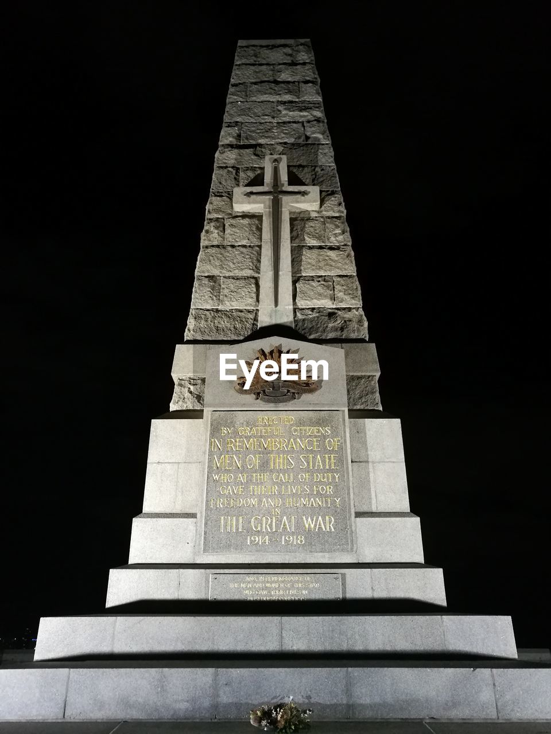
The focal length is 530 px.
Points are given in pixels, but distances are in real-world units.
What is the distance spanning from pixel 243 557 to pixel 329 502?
1.24 metres

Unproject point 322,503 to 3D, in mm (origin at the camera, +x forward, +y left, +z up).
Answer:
(6641, -592, -1705)

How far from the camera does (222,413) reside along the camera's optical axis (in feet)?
23.6

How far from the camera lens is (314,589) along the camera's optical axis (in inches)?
242

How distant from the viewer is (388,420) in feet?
24.3

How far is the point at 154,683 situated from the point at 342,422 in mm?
3723

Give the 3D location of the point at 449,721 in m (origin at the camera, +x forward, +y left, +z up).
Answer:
(4.62, -1.52, -3.09)

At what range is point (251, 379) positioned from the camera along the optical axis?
24.1ft

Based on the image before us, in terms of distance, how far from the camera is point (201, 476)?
6887 mm

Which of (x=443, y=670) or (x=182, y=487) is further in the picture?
(x=182, y=487)

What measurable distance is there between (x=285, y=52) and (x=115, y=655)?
36.7 ft

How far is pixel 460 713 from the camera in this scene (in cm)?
471

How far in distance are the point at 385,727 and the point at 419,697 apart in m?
0.49

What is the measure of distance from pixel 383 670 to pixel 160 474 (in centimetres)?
367

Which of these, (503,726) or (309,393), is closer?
(503,726)

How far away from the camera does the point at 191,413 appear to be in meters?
7.69

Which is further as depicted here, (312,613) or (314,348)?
(314,348)

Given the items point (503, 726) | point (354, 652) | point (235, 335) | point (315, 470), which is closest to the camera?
point (503, 726)

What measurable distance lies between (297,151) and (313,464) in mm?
6106

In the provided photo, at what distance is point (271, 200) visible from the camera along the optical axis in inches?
355

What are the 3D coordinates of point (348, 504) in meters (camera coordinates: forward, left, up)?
(6.64, -0.92, -1.72)

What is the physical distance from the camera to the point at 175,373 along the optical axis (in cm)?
813

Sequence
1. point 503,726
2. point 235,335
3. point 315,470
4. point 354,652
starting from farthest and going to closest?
point 235,335, point 315,470, point 354,652, point 503,726
